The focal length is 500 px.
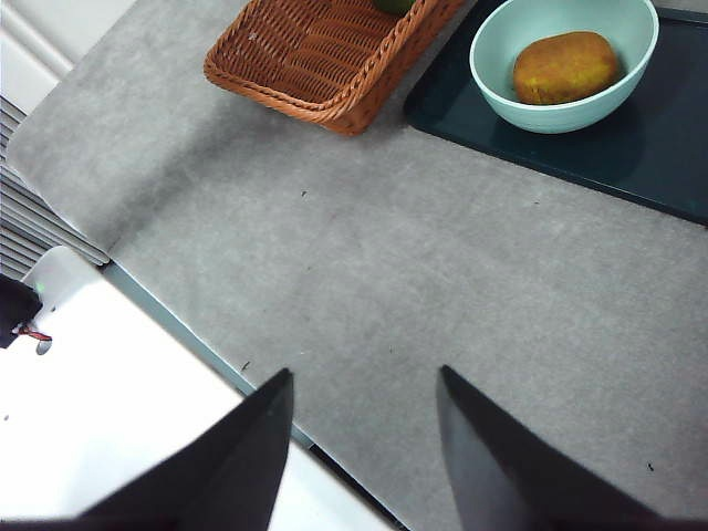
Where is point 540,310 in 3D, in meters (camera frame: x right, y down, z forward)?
(0.115, 0.030, 0.323)

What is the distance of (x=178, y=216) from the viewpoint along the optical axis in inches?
19.06

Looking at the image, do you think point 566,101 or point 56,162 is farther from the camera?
point 56,162

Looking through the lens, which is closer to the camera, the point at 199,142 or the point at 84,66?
the point at 199,142

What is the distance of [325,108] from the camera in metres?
0.387

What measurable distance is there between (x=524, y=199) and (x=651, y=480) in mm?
191

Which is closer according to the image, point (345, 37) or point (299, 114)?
point (299, 114)

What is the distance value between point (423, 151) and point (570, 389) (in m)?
0.218

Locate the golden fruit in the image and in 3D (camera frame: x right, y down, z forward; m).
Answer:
(564, 66), at (0.137, -0.134, 0.340)

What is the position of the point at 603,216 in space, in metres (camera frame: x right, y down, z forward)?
(0.161, -0.032, 0.335)

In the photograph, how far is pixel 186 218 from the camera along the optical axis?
0.480 m

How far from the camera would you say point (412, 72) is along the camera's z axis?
1.505 ft

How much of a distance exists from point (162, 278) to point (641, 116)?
0.410 m

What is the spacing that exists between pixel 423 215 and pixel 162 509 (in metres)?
0.333

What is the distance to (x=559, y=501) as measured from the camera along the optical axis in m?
0.069

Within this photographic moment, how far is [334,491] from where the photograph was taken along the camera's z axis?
1.051 feet

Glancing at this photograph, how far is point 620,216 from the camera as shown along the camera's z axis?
1.087 feet

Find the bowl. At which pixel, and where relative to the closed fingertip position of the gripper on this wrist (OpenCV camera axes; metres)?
(493,50), offset (0.097, -0.190, 0.253)

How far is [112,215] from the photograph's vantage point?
0.521 meters
